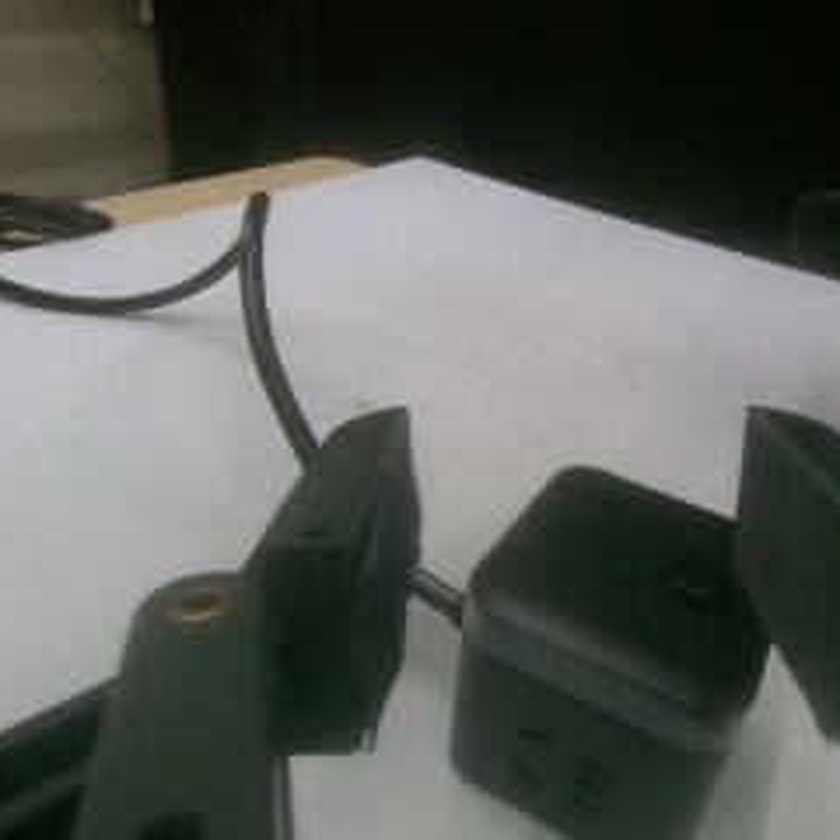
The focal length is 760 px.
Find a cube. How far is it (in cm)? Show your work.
Pixel: (610, 638)
Edge pixels: (462, 607), (744, 713)
Span in the image = √((744 - 462)² + (713 - 607)²) = 301 px
True span ≈ 5.7 cm
Depth = focal length · true span / span in the image = 760 · 5.7 / 301 = 14.4 cm
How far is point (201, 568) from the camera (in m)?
0.23
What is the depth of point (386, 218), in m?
0.50
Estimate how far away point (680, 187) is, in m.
0.95
